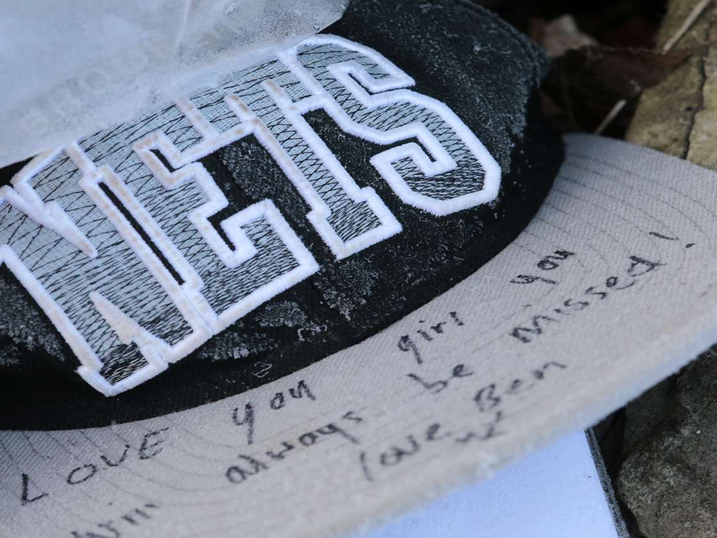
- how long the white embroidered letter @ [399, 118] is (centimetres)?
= 5.4
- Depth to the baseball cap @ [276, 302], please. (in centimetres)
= 27.4
